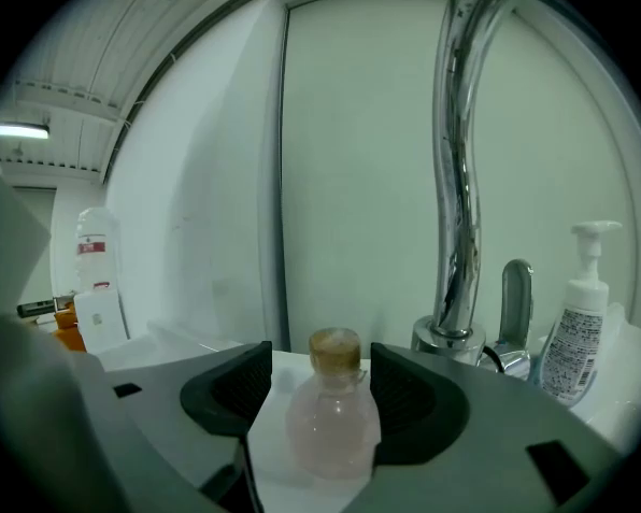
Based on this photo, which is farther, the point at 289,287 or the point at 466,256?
the point at 289,287

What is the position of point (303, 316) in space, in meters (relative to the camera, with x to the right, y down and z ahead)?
(-0.036, 0.131, 0.338)

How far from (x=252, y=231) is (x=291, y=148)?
22.8 centimetres

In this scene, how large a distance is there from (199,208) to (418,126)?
1.478ft

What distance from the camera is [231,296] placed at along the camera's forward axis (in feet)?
0.780

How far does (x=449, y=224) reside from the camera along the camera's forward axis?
0.245ft

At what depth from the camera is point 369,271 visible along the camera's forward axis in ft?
0.981

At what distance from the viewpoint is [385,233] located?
29.0 centimetres

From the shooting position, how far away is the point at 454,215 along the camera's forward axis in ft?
0.236

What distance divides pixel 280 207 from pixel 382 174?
23.0 cm

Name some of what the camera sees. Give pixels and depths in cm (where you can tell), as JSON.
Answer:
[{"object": "chrome faucet", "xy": [458, 203], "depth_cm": 6.9}, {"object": "small clear bottle", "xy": [333, 418]}, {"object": "white pump bottle", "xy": [578, 322]}]

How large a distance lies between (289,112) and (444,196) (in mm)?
475

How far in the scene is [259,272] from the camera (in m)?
0.302

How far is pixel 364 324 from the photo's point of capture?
30.0 cm

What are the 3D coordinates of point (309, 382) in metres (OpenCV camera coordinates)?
(-0.011, 0.132, 0.144)

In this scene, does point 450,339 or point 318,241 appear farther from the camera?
point 318,241

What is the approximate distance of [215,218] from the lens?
0.715ft

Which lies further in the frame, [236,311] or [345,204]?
[345,204]
